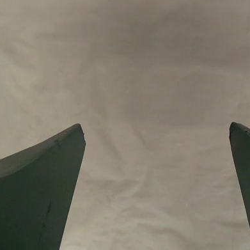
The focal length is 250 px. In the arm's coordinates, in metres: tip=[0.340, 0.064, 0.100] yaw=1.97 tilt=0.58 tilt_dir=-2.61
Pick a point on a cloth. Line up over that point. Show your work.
Cloth: pixel (147, 58)
Where the gripper would land: (166, 91)
Gap right in the image ~ -0.018 m
Gap up in the image ~ 0.030 m
Image right, in the arm's axes = (cos(yaw), sin(yaw)) = (cos(1.97), sin(1.97)) = (-0.389, 0.921)
Image up, in the arm's axes = (-sin(yaw), cos(yaw)) = (-0.921, -0.389)
Move = gap right * image right + gap up * image up = -0.018 * (-0.389, 0.921) + 0.030 * (-0.921, -0.389) = (-0.021, -0.028) m
Goal = tip + move = (0.340, 0.064) + (-0.021, -0.028) = (0.319, 0.036) m
Length of the move = sqrt((-0.021)**2 + (-0.028)**2) = 0.035 m
Lined up before moving (within 0.02 m)? 0.035 >= 0.02, so no
